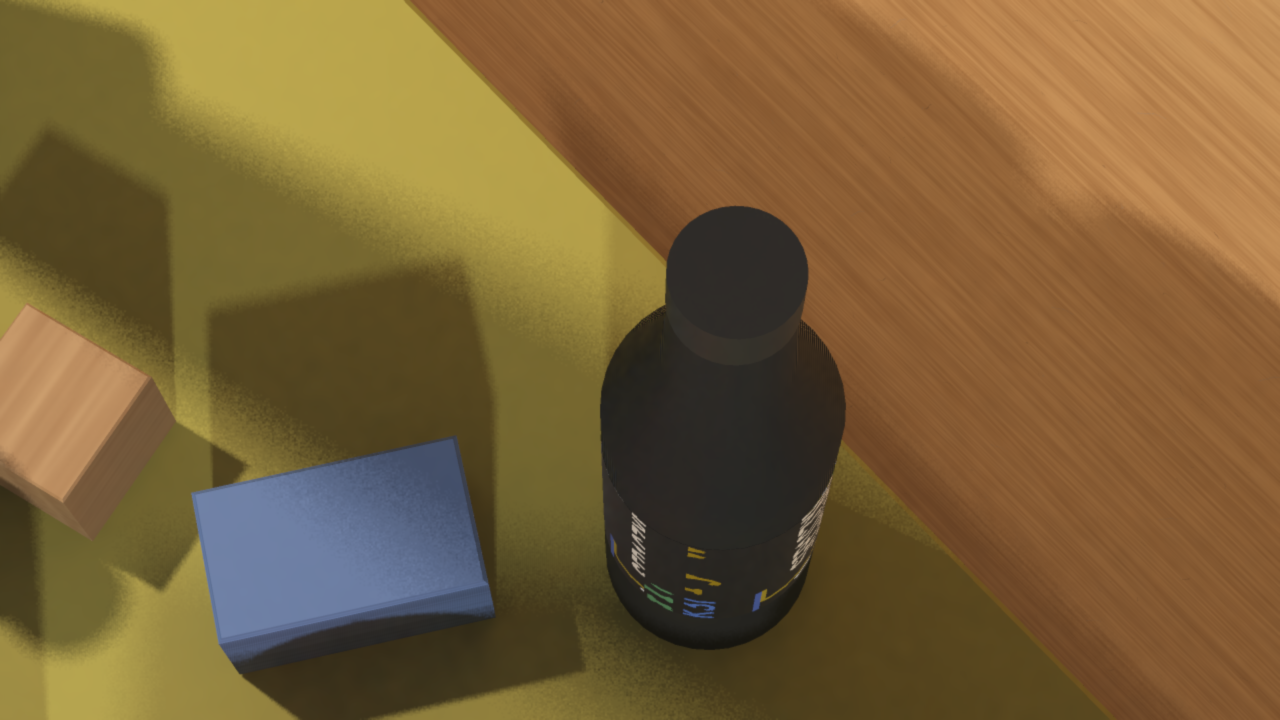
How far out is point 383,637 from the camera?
752 mm

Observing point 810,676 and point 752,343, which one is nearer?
point 752,343

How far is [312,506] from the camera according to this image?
2.390 ft

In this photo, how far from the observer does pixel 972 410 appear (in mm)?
1136

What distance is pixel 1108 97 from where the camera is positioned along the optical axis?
82.2 cm

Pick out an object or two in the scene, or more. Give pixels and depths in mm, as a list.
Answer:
- bottle [719, 437]: 601 mm

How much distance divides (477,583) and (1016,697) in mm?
161

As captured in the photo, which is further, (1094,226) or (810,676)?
(1094,226)

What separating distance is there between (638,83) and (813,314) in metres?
0.14

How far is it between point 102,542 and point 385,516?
0.318 ft

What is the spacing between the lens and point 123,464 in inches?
29.82

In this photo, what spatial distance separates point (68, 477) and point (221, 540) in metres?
0.05

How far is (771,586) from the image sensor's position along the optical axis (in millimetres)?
703

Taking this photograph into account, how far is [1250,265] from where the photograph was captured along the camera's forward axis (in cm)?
82.4

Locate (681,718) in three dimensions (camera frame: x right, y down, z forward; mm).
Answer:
(12, 103, 753)

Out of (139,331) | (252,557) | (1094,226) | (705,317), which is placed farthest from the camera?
(1094,226)

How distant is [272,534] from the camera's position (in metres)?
0.73

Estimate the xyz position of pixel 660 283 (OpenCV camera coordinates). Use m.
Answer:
(0.006, -0.023, 0.795)
